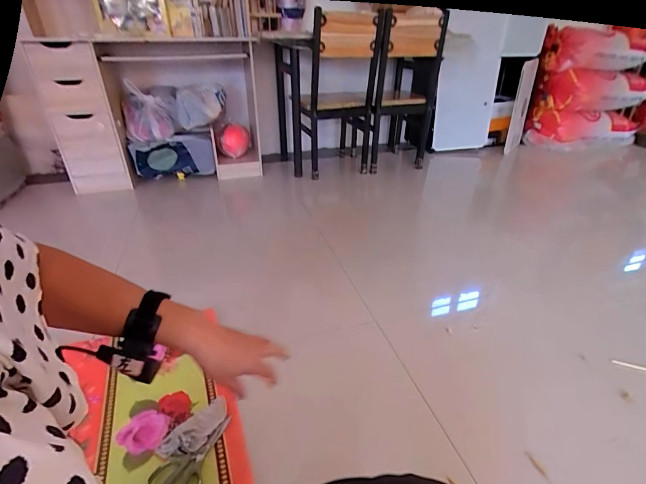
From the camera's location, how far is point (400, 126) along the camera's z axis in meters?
2.487

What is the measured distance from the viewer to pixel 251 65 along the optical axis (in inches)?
63.49

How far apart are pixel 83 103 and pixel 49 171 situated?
2.102 ft

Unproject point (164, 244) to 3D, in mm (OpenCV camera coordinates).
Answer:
(-994, 14, 2208)

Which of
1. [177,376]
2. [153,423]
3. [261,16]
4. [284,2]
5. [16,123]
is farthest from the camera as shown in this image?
[16,123]

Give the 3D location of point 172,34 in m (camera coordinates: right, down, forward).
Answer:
(-0.714, -0.985, 1.664)

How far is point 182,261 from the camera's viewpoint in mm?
2298

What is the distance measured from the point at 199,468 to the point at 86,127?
151.4cm

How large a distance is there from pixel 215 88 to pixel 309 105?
0.463m

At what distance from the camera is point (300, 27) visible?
54.65 inches

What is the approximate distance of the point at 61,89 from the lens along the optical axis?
1489mm

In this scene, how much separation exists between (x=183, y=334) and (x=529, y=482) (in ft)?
2.379

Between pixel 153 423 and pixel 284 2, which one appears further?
pixel 284 2

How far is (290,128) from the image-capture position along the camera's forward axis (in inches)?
81.48

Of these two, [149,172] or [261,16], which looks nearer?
[261,16]

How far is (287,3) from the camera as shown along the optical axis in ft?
4.455

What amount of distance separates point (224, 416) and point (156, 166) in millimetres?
1395

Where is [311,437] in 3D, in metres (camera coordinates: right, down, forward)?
(-0.028, 0.477, 0.857)

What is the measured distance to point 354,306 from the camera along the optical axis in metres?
1.351

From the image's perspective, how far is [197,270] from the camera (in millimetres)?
2344

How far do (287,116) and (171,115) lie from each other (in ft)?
1.988

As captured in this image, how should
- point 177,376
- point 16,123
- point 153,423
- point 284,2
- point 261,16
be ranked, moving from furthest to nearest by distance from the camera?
point 16,123, point 261,16, point 284,2, point 177,376, point 153,423

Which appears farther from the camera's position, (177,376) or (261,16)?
(261,16)
